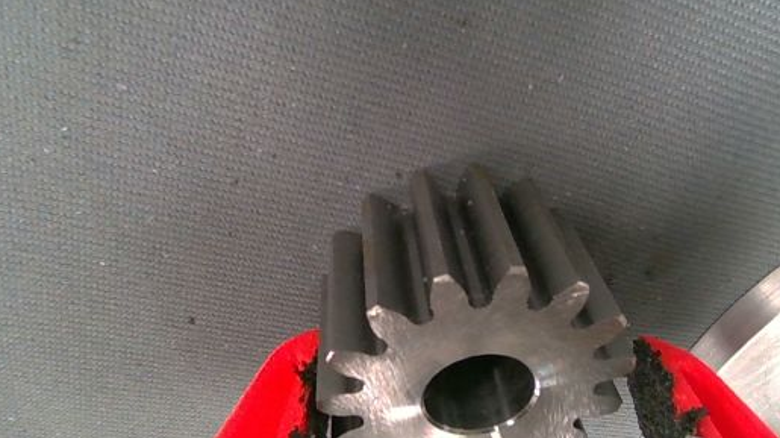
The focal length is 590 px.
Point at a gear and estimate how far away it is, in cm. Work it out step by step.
Pixel: (414, 331)
Edge pixels: (317, 395), (592, 266)
Span in pixels = √((592 - 317)² + (395 - 266)²) = 304 px
Actual span ≈ 4.0 cm
Depth = focal length × actual span / span in pixels = 590 × 4.0 / 304 = 7.8 cm
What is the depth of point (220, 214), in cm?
8.4
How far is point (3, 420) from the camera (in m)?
0.101
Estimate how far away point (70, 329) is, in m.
0.092
